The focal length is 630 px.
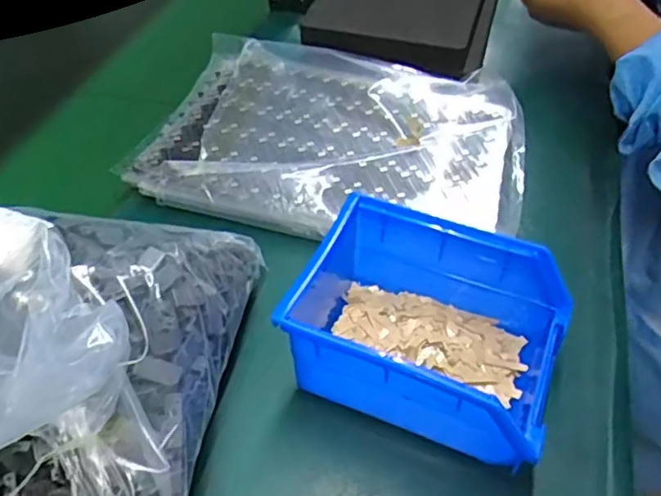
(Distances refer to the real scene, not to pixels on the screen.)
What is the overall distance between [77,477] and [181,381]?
6.0 cm

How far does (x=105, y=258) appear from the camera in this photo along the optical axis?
1.032 ft

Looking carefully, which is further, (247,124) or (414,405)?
(247,124)

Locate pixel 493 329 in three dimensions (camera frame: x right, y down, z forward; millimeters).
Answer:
(99, 50, 382)

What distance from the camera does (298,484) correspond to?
32.3 cm

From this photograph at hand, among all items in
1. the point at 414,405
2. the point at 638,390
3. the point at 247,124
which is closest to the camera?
the point at 414,405

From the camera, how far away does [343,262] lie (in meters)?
0.402

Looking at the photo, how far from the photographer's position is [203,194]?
44.8 centimetres

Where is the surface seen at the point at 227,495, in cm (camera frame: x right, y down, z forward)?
(-5.3, 12.7, 32.2)

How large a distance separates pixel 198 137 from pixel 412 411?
0.938 feet

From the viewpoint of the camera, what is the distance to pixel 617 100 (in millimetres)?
507

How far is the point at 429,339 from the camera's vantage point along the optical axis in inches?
14.69

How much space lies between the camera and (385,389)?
0.319 metres

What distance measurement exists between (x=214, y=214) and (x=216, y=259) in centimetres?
8.6

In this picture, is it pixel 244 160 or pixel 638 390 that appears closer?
pixel 244 160

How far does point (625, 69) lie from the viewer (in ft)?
1.582

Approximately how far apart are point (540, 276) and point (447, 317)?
2.41 inches

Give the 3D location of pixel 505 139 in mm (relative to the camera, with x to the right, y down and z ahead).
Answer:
(138, -86, 497)

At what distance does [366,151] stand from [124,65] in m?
0.332

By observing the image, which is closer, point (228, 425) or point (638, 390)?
point (228, 425)

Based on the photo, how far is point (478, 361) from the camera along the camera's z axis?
1.197 ft

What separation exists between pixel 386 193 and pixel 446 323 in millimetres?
120

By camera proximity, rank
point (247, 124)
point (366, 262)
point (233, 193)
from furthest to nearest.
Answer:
point (247, 124) > point (233, 193) > point (366, 262)
